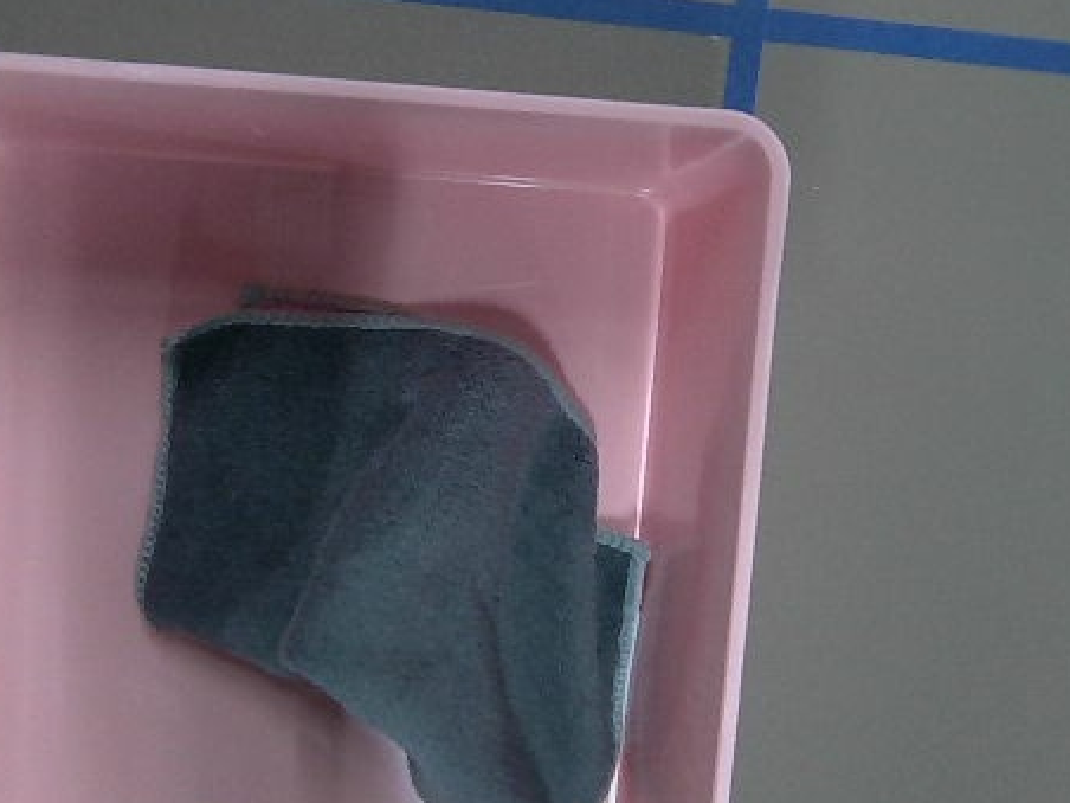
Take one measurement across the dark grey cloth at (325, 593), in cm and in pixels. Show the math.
Physical span ≈ 16.2 cm
Edge pixels: (139, 569), (632, 635)
Apparent span = √((632 - 139)² + (635 - 569)²) = 497 px
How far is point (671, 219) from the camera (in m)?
0.350
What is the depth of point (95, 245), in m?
0.351
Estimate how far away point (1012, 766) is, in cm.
37.0
